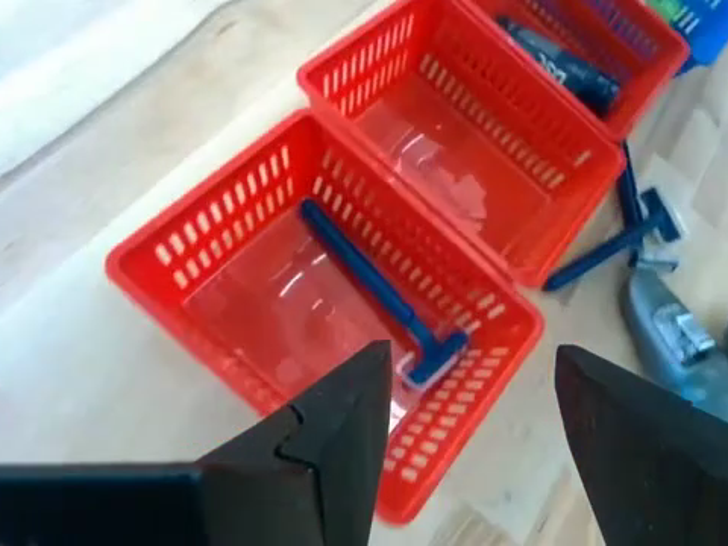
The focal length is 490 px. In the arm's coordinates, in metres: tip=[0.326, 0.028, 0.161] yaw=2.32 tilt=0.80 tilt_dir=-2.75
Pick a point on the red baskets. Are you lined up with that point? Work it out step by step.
Red baskets: at (320, 296)
Where the gripper would land, going straight down: (341, 428)
Error right in the image ≈ -0.017 m
Error up in the image ≈ 0.069 m
Image right, in the arm's axes = (cos(yaw), sin(yaw)) = (cos(2.32), sin(2.32)) = (-0.681, 0.732)
Image up, in the arm's axes = (-sin(yaw), cos(yaw)) = (-0.732, -0.681)
Move = error right · image right + error up · image up = -0.017 · (-0.681, 0.732) + 0.069 · (-0.732, -0.681) = (-0.039, -0.059) m
Target = tip + move = (0.326, 0.028) + (-0.039, -0.059) = (0.287, -0.031) m
Distance to move = √((-0.039)² + (-0.059)²) = 0.071 m
Lined up (within 0.02 m)? 0.071 ≥ 0.02, so no
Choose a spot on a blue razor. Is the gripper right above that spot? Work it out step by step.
Blue razor: at (381, 296)
Where the gripper would land, going straight down: (341, 428)
Error right in the image ≈ 0.015 m
Error up in the image ≈ 0.069 m
Image right, in the arm's axes = (cos(yaw), sin(yaw)) = (cos(2.32), sin(2.32)) = (-0.681, 0.732)
Image up, in the arm's axes = (-sin(yaw), cos(yaw)) = (-0.732, -0.681)
Move = error right · image right + error up · image up = 0.015 · (-0.681, 0.732) + 0.069 · (-0.732, -0.681) = (-0.061, -0.036) m
Target = tip + move = (0.326, 0.028) + (-0.061, -0.036) = (0.265, -0.008) m
Distance to move = √((-0.061)² + (-0.036)²) = 0.071 m
Lined up (within 0.02 m)? 0.071 ≥ 0.02, so no
